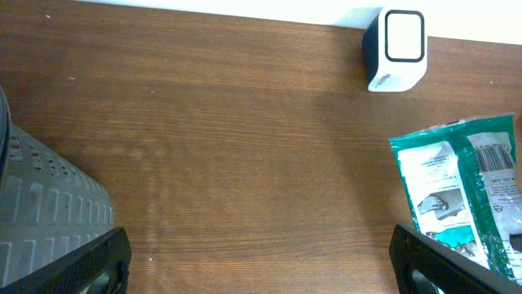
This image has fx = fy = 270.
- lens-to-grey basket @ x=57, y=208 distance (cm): 20
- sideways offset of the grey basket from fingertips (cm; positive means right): -16
